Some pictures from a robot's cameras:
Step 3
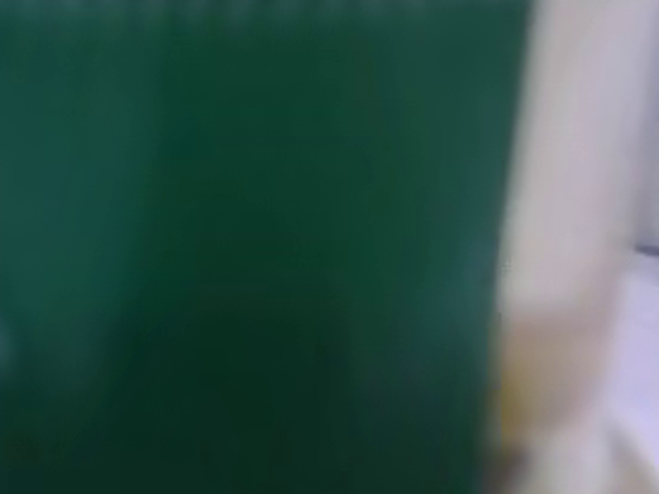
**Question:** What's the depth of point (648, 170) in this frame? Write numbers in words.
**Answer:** Thirty-seven centimetres

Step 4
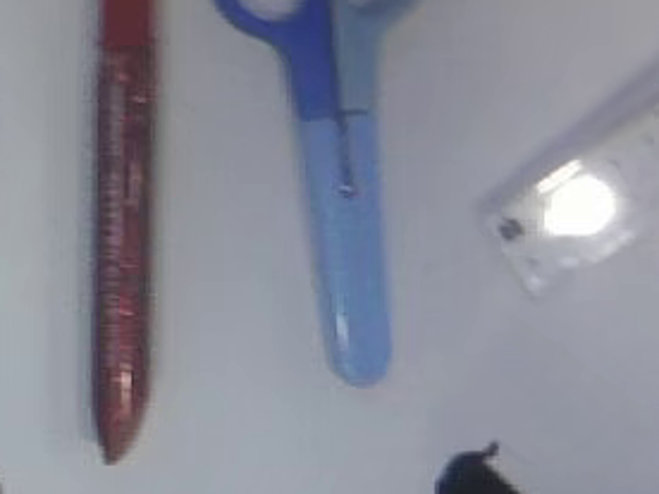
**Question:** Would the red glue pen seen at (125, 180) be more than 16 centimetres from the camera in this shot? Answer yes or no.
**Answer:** Yes

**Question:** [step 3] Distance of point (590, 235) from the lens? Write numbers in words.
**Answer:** Thirty-nine centimetres

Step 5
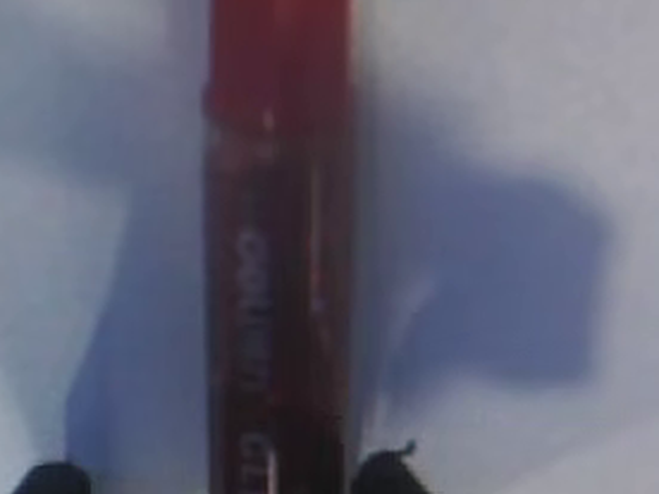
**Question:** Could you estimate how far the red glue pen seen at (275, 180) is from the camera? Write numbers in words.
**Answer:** Ten centimetres

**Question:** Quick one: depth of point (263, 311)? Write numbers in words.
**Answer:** Eleven centimetres

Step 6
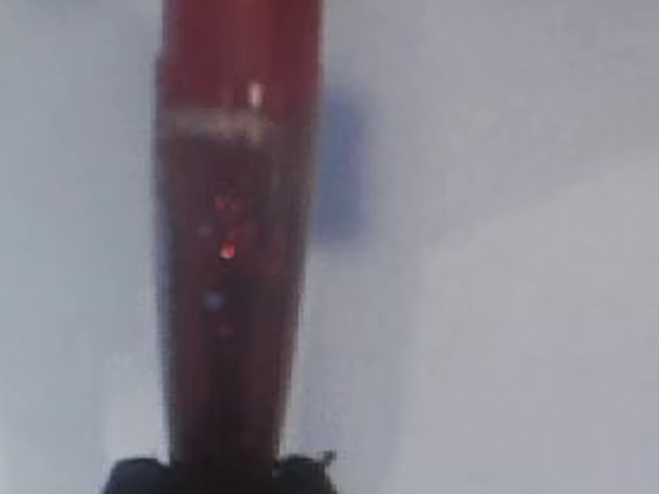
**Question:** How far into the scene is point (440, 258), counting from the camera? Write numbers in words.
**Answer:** Seventeen centimetres

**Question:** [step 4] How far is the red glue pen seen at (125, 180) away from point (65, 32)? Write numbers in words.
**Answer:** Four centimetres

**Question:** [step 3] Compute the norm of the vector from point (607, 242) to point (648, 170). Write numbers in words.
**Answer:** Three centimetres

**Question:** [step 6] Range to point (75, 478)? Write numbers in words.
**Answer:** Seventeen centimetres

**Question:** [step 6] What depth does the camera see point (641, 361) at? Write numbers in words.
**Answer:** Eighteen centimetres

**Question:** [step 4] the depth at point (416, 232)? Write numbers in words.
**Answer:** Thirty centimetres

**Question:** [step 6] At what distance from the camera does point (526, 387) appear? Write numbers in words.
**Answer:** Eighteen centimetres

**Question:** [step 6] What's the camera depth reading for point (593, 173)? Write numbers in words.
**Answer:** Seventeen centimetres

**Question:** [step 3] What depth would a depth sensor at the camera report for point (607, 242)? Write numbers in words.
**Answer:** Thirty-nine centimetres

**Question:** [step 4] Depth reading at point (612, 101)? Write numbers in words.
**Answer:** Thirty-one centimetres

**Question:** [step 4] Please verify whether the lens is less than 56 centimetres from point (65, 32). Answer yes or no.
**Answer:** Yes

